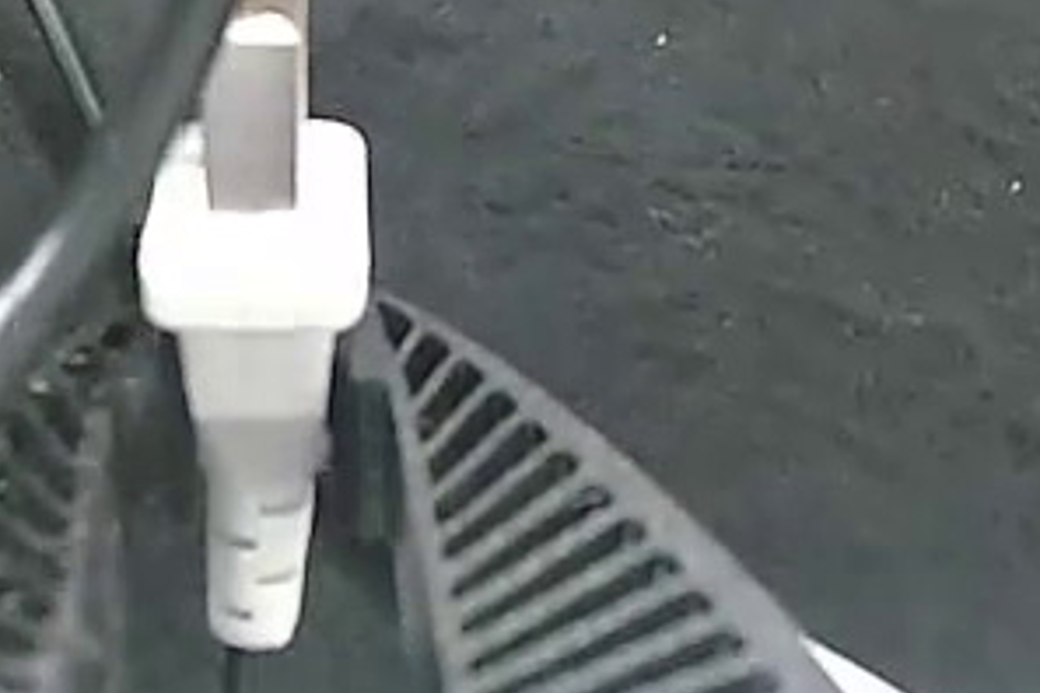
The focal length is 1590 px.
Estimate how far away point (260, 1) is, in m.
0.11
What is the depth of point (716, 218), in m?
0.22
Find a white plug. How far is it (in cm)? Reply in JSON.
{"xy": [253, 232], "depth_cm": 11.1}
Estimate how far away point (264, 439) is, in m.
0.12
